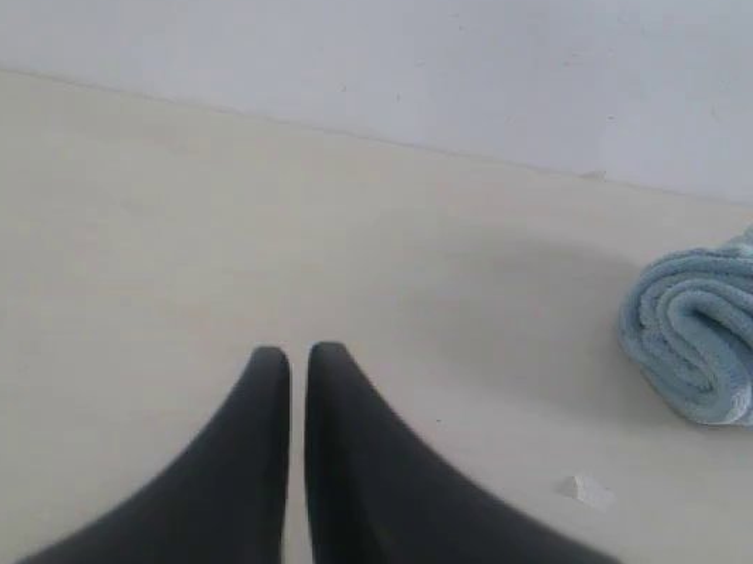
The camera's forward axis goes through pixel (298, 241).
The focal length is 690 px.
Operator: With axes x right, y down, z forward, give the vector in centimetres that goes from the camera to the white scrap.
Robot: (14.5, 12.4, 35.1)
